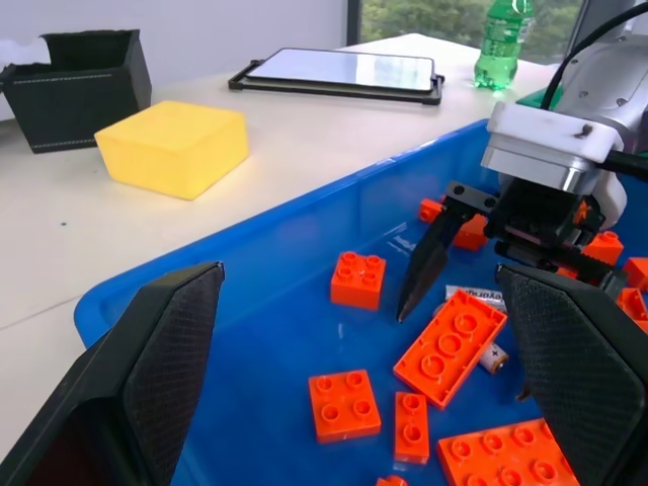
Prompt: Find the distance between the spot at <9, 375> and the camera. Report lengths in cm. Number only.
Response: 22

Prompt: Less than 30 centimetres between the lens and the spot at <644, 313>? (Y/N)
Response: Y

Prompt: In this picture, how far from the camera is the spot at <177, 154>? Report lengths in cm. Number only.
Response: 34

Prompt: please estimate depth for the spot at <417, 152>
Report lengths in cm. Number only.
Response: 30

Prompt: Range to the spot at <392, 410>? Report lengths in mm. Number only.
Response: 201

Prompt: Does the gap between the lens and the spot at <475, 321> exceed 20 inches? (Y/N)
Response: N

